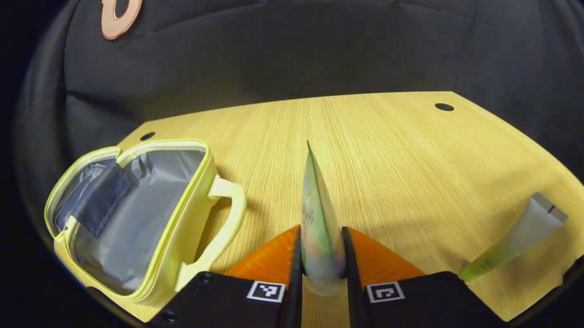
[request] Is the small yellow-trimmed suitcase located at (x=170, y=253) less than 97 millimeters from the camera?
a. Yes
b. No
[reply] b
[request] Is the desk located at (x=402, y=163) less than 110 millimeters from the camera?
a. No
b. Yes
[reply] a
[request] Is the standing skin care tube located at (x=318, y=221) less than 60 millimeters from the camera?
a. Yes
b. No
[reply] b
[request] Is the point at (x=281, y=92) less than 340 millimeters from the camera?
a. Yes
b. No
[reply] b
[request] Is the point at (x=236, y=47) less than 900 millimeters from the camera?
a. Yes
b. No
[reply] a
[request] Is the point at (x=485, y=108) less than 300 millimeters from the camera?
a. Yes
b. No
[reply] b
